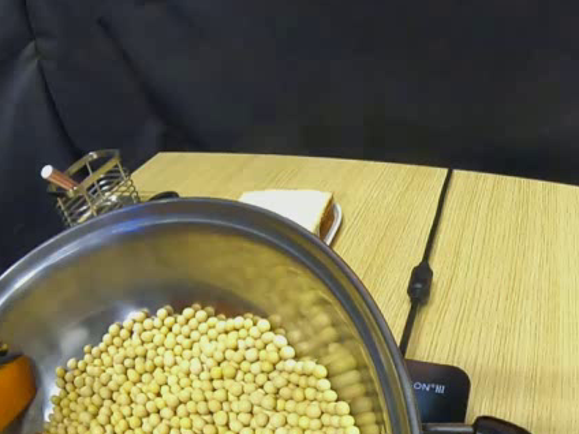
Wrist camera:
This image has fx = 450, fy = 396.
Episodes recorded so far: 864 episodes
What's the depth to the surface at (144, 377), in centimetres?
Depth: 20.6 centimetres.
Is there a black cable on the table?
Yes, there is.
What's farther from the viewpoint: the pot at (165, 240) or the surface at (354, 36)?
The farther one is the surface at (354, 36).
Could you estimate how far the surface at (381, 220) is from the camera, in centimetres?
It's 43.8 centimetres away.
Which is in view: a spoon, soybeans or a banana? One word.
Soybeans
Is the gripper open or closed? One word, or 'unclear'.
Unclear
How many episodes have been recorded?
So far, 864 episodes have been recorded.
